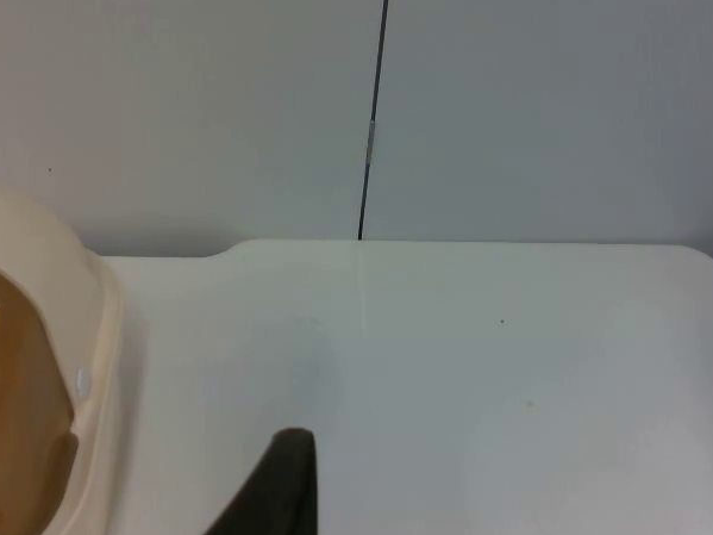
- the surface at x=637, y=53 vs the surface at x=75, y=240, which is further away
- I think the surface at x=637, y=53.
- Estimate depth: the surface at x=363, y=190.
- About 0.704 metres from the camera.
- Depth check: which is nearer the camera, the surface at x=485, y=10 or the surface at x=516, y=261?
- It looks like the surface at x=485, y=10 is nearer.
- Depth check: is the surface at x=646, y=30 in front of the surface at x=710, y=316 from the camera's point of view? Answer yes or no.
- yes
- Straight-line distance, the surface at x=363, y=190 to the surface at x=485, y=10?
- Approximately 0.203 metres.
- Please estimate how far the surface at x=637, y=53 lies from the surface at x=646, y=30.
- 0.021 metres
